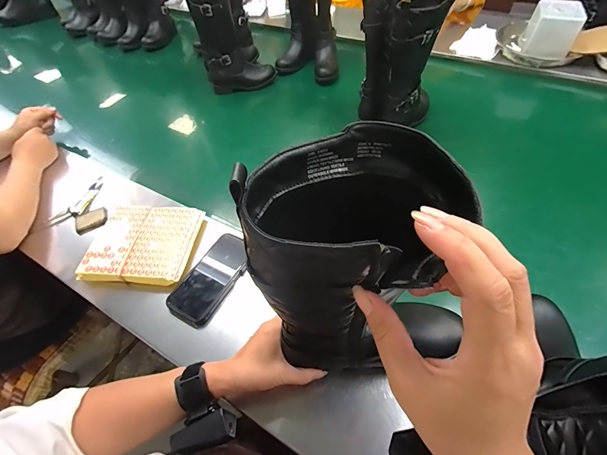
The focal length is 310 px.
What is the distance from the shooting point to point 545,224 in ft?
1.864

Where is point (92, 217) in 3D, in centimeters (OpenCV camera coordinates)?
(-43.4, -2.1, 64.6)

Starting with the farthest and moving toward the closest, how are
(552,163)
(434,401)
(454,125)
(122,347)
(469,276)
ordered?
(122,347)
(454,125)
(552,163)
(434,401)
(469,276)

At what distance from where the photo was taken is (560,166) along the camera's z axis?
0.722 meters

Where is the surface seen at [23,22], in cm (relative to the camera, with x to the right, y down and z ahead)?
(-131.7, -96.5, 147.3)

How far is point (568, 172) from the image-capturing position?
0.712 metres

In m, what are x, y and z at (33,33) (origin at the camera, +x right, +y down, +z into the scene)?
(-1.291, -0.928, 1.498)

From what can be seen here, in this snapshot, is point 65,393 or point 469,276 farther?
point 65,393

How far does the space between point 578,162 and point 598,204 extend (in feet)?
0.454

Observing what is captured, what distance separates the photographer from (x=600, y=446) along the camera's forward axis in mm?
253

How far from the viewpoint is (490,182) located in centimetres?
65.0

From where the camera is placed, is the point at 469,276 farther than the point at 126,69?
No

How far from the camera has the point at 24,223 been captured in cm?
63.2

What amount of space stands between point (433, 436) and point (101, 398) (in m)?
0.369

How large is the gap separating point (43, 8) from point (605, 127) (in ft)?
7.203

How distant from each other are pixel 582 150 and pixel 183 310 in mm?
963

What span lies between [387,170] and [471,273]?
128 mm

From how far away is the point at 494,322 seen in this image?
0.133 meters

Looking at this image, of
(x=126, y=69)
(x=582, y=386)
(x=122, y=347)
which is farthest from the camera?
(x=126, y=69)

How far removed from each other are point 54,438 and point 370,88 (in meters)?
0.806

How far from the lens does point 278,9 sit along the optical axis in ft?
4.305

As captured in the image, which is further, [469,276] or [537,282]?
[537,282]

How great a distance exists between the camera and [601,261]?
53.8 cm
